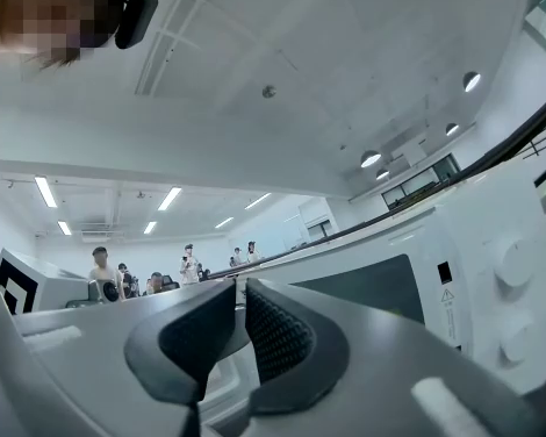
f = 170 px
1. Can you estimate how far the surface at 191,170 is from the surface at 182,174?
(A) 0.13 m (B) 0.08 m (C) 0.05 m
(A) 0.13 m
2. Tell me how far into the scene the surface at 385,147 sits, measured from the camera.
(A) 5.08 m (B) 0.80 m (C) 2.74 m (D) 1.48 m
(A) 5.08 m
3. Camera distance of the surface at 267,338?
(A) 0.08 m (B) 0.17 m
(A) 0.08 m
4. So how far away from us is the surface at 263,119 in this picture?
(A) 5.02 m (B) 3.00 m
(B) 3.00 m
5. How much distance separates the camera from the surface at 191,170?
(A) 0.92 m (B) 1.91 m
(B) 1.91 m
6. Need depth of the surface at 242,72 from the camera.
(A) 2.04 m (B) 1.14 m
(A) 2.04 m
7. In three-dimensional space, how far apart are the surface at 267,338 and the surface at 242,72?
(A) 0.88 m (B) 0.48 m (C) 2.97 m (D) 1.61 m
(C) 2.97 m
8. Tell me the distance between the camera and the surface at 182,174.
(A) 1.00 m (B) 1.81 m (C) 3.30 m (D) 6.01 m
(B) 1.81 m
